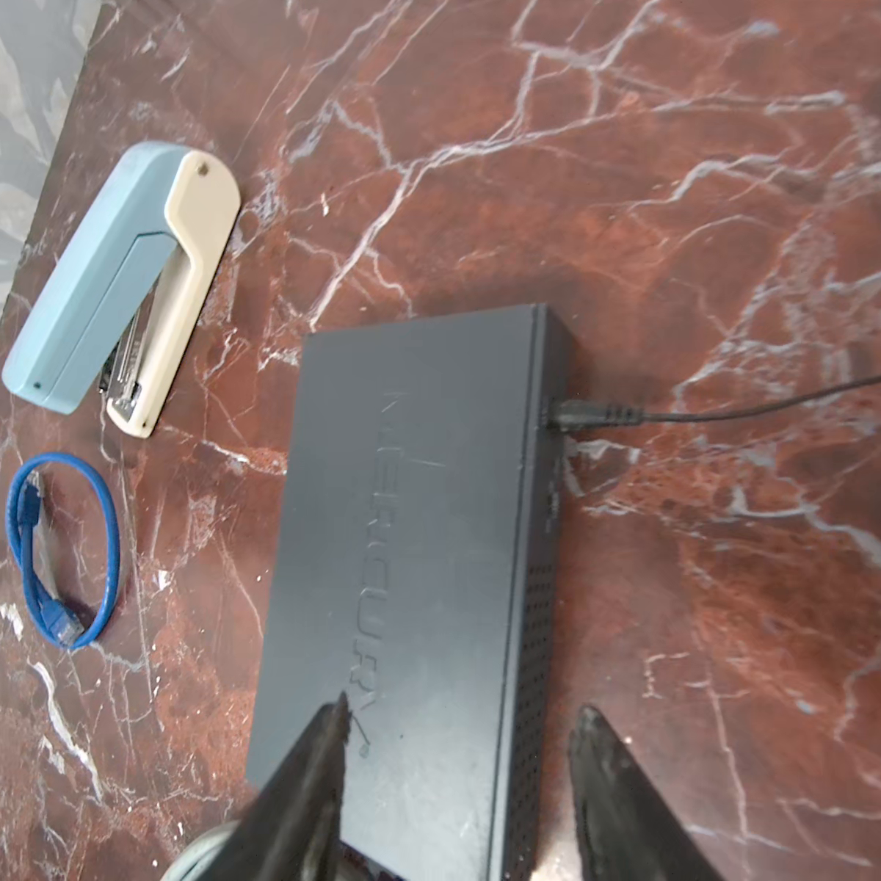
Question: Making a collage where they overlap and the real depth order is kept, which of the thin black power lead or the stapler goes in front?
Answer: the thin black power lead

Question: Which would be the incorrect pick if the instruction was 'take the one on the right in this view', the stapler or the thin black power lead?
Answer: the stapler

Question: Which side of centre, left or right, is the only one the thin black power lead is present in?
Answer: right

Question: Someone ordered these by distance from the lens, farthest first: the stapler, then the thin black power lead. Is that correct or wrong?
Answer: correct

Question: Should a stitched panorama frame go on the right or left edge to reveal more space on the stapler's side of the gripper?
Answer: left

